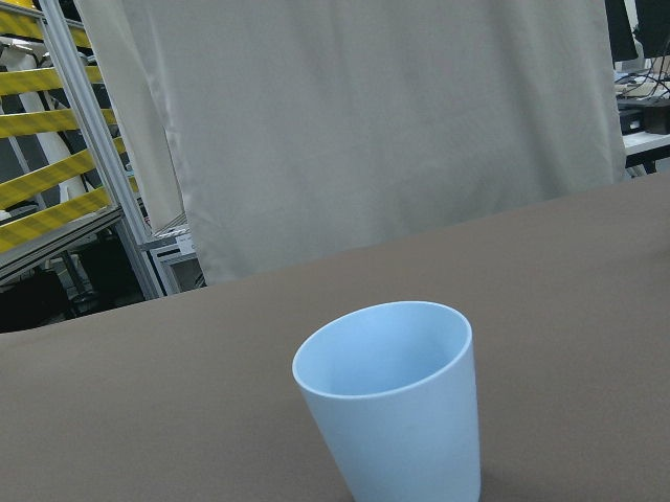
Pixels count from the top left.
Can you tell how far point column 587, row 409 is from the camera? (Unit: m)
0.25m
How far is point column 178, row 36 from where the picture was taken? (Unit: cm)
109cm
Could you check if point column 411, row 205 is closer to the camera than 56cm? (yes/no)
no
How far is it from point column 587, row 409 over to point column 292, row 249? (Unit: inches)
39in
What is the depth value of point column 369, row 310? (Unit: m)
0.24m
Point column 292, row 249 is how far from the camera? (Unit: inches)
48in
